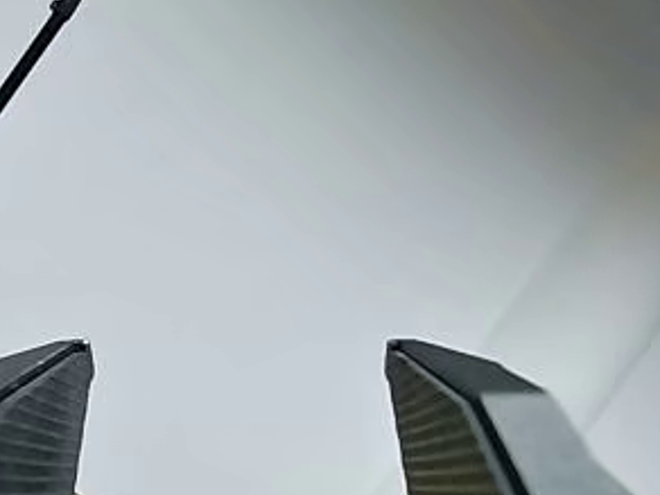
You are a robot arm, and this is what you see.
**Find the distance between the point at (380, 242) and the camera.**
1.81 m, roughly.

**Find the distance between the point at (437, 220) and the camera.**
1.86 m, roughly.

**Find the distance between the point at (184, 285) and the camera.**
1.65 m, roughly.

